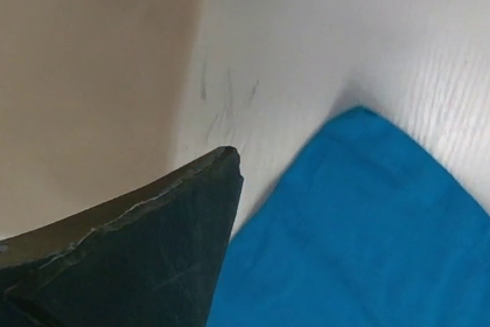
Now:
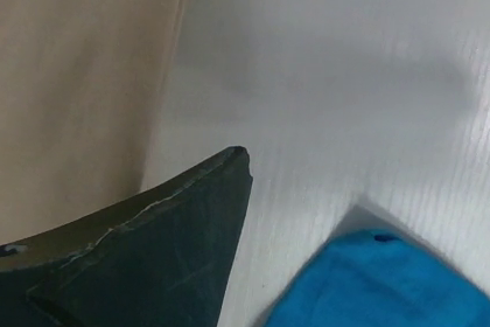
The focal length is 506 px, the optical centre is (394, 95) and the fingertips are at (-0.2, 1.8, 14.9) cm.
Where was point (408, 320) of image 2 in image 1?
[389, 189]
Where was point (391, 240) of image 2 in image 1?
[377, 118]
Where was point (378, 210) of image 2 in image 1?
[365, 96]
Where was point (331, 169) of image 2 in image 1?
[330, 58]
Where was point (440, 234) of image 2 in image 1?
[415, 121]
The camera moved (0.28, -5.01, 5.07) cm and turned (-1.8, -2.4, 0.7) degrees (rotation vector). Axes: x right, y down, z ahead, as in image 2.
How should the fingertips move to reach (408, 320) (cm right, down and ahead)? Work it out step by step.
Same point in image 1: (389, 189)
Lens distortion: small
Without the rotation = (389, 189) rotated by (1.8, 2.4, -0.7) degrees = (411, 173)
Parallax in y = 173 - 320 = -147 px
Pixels from centre = 173 - 95 = 78 px
Depth = (focal length * move down - pixels from centre * move ahead) / parallax = (506 * (-5.01) - 78 * 5.07) / (-147) = (-2535.06 - 395.46) / (-147) = -2930.52 / (-147) = 19.9 cm
Right of the camera = (x - centre x) * depth / focal length = (408 - 394) * 19.9 / 506 = 0.6 cm
Down from the camera = (y - centre y) * depth / focal length = (320 - 95) * 19.9 / 506 = 8.8 cm
From the fingertips = (right, down, depth) - fingertips = (0.6, 8.8, 19.9) - (-0.2, 1.8, 14.9) = (0.8, 7.0, 5.0) cm
If I closed now, would that point be between the fingertips? no
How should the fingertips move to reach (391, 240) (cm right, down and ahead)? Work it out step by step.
Same point in image 1: (377, 118)
Lens distortion: small
Without the rotation = (377, 118) rotated by (1.8, 2.4, -0.7) degrees = (398, 102)
Parallax in y = 102 - 240 = -138 px
Pixels from centre = 102 - 95 = 7 px
Depth = (focal length * move down - pixels from centre * move ahead) / parallax = (506 * (-5.01) - 7 * 5.07) / (-138) = (-2535.06 - 35.49) / (-138) = -2570.55 / (-138) = 18.6 cm
Right of the camera = (x - centre x) * depth / focal length = (391 - 394) * 18.6 / 506 = -0.1 cm
Down from the camera = (y - centre y) * depth / focal length = (240 - 95) * 18.6 / 506 = 5.3 cm
From the fingertips = (right, down, depth) - fingertips = (-0.1, 5.3, 18.6) - (-0.2, 1.8, 14.9) = (0.1, 3.5, 3.7) cm
If I closed now, would that point be between the fingertips? no
